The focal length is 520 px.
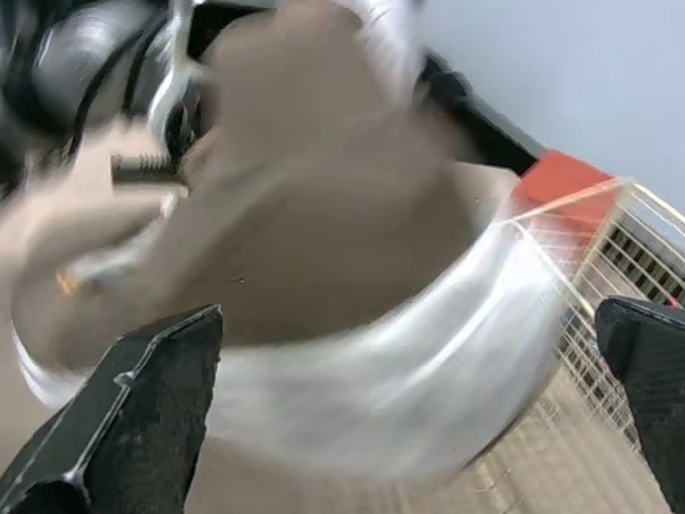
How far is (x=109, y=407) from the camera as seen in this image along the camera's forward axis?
64mm

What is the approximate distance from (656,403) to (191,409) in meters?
0.076

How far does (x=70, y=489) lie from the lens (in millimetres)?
57

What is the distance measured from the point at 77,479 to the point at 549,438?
437 mm

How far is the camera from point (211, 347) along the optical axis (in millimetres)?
97

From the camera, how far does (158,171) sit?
227 mm

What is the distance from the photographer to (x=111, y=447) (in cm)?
6.2

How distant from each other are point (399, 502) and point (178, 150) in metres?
0.270

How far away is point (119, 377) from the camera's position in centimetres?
6.9

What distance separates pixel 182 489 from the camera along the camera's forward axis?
0.080 metres

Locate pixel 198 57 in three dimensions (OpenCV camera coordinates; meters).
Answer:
(-0.065, -0.090, 0.235)

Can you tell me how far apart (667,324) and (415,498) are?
12.55 inches

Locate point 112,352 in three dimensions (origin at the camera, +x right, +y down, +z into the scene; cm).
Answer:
(-3.3, 1.4, 7.6)

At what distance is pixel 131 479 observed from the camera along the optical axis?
0.214 feet

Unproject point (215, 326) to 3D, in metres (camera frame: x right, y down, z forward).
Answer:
(-0.024, 0.013, 0.099)

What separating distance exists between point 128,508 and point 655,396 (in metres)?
0.080

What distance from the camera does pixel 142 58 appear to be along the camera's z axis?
267 millimetres

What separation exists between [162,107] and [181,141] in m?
0.019
